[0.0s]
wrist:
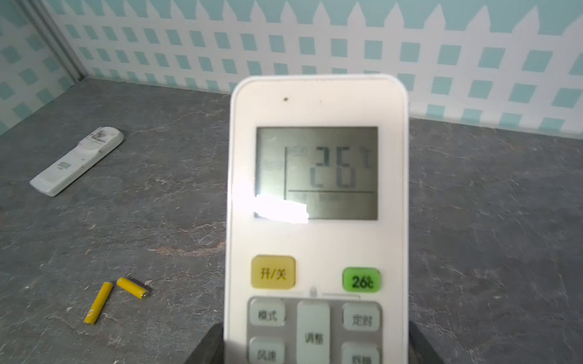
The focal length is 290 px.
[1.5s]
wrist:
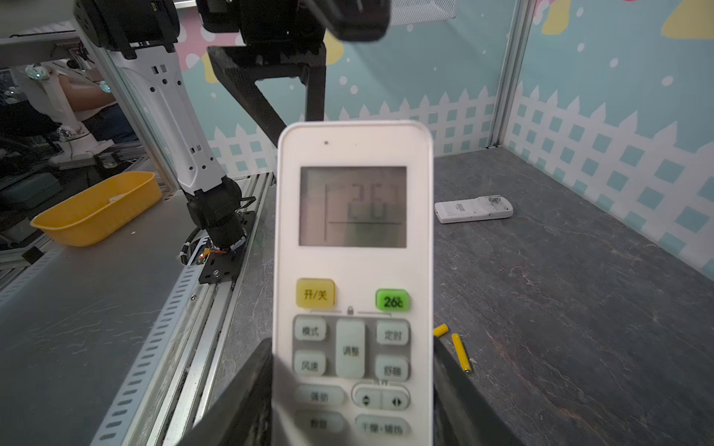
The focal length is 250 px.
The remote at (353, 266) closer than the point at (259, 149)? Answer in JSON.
{"answer": true}
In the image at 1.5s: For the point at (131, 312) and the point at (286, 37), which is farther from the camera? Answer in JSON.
{"answer": "point at (131, 312)"}
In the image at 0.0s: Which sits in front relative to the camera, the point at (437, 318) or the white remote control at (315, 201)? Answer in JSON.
{"answer": "white remote control at (315, 201)"}
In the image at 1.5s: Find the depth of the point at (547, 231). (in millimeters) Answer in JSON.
{"answer_mm": 463}
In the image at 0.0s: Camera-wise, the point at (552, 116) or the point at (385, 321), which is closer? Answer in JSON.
{"answer": "point at (385, 321)"}
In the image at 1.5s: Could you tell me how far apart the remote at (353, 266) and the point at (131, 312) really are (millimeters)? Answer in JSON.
{"answer_mm": 528}
